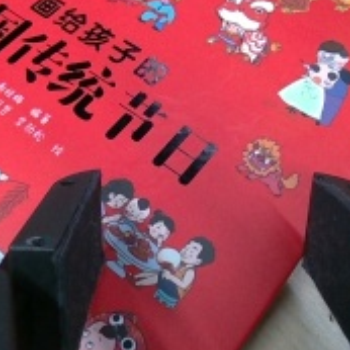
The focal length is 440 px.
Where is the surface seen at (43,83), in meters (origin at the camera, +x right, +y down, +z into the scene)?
(-0.039, -0.027, 0.130)

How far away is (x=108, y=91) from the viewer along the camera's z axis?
12.9 centimetres

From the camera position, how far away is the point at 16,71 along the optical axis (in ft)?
0.43

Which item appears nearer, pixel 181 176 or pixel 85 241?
pixel 85 241

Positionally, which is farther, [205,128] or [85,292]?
[205,128]

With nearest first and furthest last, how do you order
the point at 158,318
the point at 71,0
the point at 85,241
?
the point at 85,241 < the point at 158,318 < the point at 71,0

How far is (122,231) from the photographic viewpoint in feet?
0.36

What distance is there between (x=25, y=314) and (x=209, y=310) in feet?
0.16

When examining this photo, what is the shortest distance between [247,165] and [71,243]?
63mm

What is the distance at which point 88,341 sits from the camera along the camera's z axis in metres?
0.10

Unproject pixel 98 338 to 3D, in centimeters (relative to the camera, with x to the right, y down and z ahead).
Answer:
(-1.8, 3.7, 10.0)

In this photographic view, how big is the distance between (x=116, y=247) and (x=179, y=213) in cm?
1.8

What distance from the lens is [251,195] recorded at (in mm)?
116

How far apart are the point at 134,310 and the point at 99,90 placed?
64mm

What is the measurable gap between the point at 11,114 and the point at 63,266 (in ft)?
0.24

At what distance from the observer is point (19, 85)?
0.13m

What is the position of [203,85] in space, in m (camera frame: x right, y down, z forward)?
(0.008, -0.026, 0.131)

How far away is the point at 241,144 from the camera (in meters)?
0.12

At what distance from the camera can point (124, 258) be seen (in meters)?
0.11

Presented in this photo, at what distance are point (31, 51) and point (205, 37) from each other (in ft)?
0.18

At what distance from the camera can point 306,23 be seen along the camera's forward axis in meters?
0.14

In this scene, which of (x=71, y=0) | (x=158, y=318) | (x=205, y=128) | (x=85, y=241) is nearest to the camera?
(x=85, y=241)
